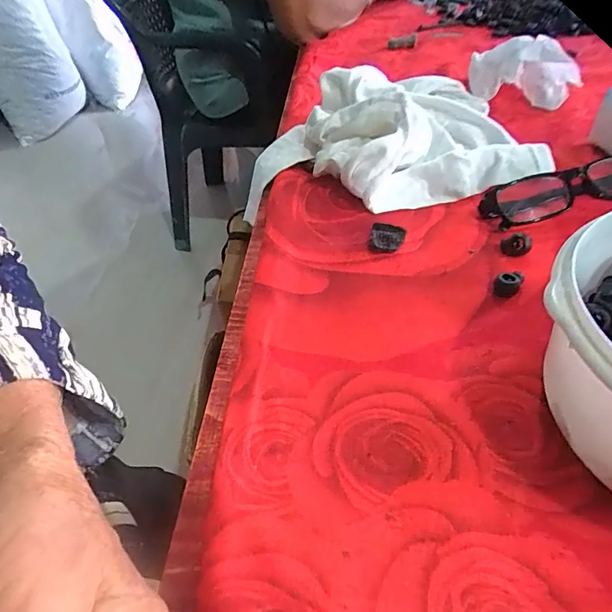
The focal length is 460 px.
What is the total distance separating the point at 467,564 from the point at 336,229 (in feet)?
0.783

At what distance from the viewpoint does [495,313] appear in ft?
0.927

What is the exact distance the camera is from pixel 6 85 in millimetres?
1568

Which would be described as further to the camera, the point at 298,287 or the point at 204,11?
the point at 204,11

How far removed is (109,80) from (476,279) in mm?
1971

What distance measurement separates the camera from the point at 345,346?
27.1 cm

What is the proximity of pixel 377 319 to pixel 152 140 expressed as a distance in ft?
6.314

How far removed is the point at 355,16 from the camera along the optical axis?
732 millimetres

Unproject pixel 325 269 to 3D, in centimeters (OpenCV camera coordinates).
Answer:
(1.4, -2.6, 32.2)

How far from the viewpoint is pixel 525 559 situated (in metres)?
0.186

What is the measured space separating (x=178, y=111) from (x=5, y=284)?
0.822 m

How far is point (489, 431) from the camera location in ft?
0.743

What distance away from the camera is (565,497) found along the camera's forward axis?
0.664 feet

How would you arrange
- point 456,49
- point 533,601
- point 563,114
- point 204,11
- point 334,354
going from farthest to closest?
point 204,11
point 456,49
point 563,114
point 334,354
point 533,601

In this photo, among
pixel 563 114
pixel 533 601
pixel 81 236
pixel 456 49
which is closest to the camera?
pixel 533 601

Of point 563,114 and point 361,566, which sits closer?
point 361,566

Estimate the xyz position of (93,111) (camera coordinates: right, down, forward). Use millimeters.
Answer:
(-896, -819, 1940)

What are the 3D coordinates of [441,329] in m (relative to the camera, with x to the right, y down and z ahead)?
(0.081, 0.014, 0.277)

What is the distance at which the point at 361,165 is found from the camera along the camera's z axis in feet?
1.167

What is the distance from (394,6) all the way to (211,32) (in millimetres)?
323

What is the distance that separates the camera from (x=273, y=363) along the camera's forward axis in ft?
0.880

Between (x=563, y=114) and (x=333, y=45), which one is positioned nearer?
(x=563, y=114)

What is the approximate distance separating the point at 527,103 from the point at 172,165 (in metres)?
0.805
